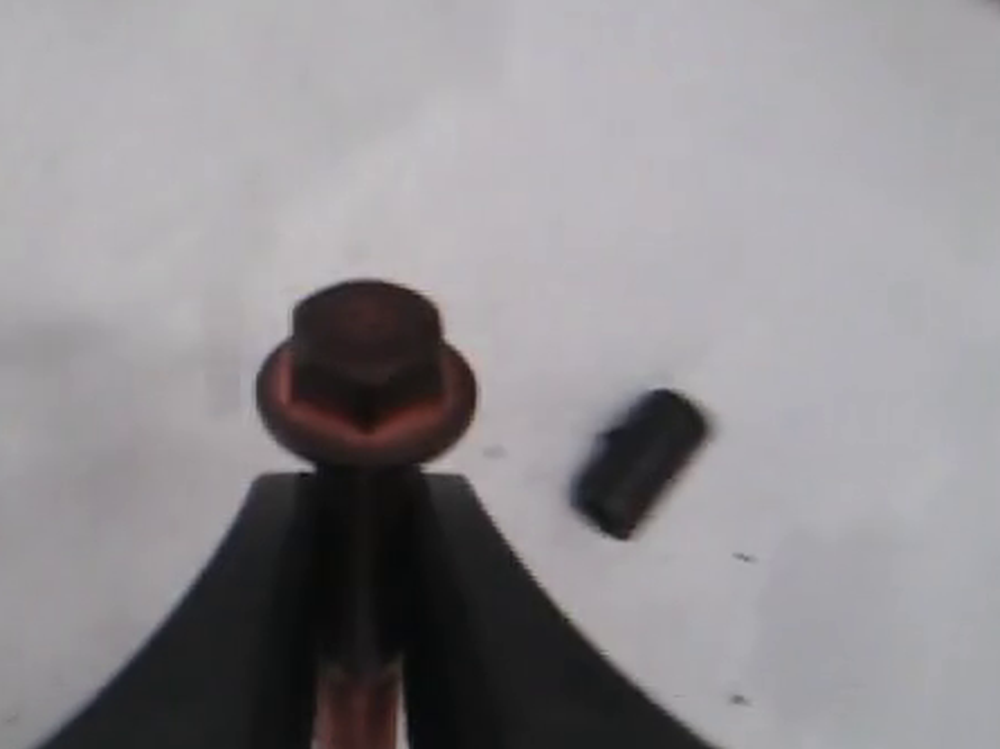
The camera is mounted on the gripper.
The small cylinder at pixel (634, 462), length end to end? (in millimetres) It comes to about 34 millimetres.
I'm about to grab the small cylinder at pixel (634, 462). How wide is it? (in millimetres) I'd estimate 19 millimetres.
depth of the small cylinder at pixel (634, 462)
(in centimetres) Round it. Roughly 24 centimetres from the viewpoint.
